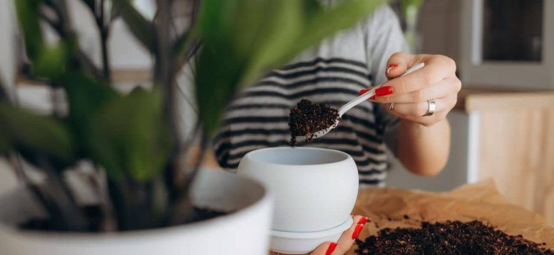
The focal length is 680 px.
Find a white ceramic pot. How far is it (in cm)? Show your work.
Location: (305, 185)
Endpoints: (241, 161), (353, 204)
Apparent size = √((353 − 241)² + (204 − 161)²) = 120 px
Physical size ≈ 12.2 cm
Distance from the camera = focal length × physical size ÷ apparent size = 680 × 12.2 ÷ 120 = 69.1 cm
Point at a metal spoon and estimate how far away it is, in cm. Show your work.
Location: (356, 102)
Endpoints: (296, 138), (423, 63)
Apparent size = √((423 − 296)² + (138 − 63)²) = 147 px
Physical size ≈ 18.3 cm
Distance from the camera = focal length × physical size ÷ apparent size = 680 × 18.3 ÷ 147 = 84.7 cm
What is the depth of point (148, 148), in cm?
47.5
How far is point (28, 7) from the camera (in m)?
0.534
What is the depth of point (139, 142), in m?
0.471
